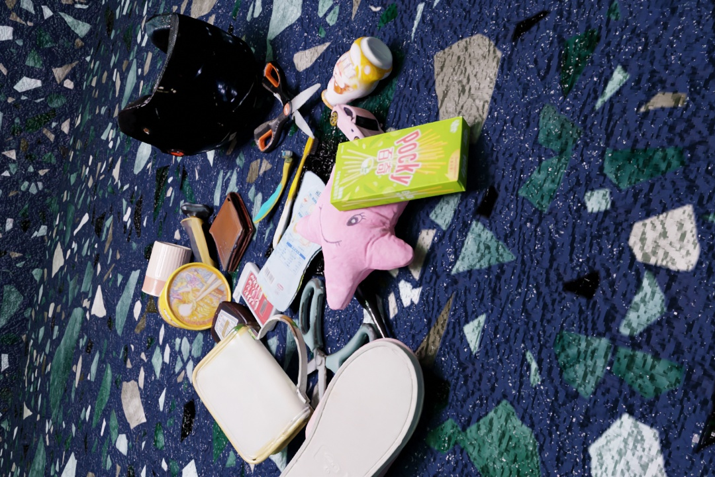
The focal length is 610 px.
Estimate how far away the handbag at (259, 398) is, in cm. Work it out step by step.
Edge pixels: (227, 335), (296, 435)
Physical span: about 16.7 cm
Span in the image = sqrt((296 - 227)^2 + (435 - 335)^2) = 121 px
Distance from the camera = focal length * physical span / span in the image = 610 * 16.7 / 121 = 84.2 cm
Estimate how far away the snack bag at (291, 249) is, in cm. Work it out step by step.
Edge pixels: (324, 183), (270, 302)
Physical span: about 19.2 cm
Span in the image = sqrt((324 - 270)^2 + (302 - 183)^2) = 131 px
Distance from the camera = focal length * physical span / span in the image = 610 * 19.2 / 131 = 89.4 cm
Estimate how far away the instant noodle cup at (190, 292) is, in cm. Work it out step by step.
Edge pixels: (158, 296), (231, 296)
Physical span: about 13.2 cm
Span in the image = 231 - 158 = 73 px
Distance from the camera = focal length * physical span / span in the image = 610 * 13.2 / 73 = 110.3 cm
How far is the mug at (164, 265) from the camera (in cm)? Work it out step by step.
Edge pixels: (171, 243), (157, 297)
Physical span: about 11.7 cm
Span in the image = sqrt((171 - 157)^2 + (297 - 243)^2) = 56 px
Distance from the camera = focal length * physical span / span in the image = 610 * 11.7 / 56 = 127.4 cm
